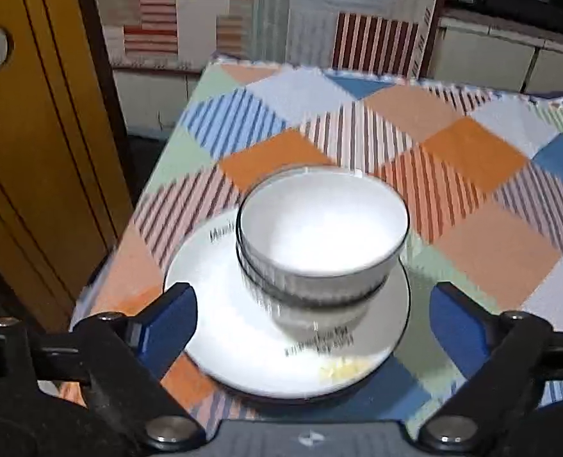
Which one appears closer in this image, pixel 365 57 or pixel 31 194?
pixel 31 194

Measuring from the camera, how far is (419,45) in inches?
53.20

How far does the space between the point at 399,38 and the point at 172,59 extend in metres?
0.742

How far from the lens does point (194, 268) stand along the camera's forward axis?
0.410 meters

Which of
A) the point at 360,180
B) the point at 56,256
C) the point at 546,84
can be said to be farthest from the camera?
the point at 546,84

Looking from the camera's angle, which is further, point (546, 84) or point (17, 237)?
point (546, 84)

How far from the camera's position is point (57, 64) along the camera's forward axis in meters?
0.588

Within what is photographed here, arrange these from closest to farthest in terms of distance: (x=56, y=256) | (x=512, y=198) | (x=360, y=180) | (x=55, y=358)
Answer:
(x=55, y=358) < (x=360, y=180) < (x=512, y=198) < (x=56, y=256)

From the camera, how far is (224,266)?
1.399 ft

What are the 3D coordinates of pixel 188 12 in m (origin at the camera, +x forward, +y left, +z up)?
(1.372, 0.299, 0.669)

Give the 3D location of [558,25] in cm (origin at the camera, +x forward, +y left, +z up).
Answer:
(125.8, -89.8, 64.0)

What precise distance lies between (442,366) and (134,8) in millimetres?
1427

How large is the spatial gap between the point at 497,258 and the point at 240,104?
1.298 ft

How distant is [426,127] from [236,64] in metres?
0.316

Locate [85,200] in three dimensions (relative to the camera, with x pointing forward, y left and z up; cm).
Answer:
(71.3, 31.0, 4.0)

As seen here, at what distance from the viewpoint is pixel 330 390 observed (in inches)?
12.86

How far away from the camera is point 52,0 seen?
0.542m

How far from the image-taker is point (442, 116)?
0.654m

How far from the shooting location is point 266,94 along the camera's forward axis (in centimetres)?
67.0

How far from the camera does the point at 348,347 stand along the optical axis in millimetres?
374

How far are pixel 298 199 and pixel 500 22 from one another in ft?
4.233

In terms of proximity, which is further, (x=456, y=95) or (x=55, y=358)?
(x=456, y=95)

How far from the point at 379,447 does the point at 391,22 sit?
4.735 feet
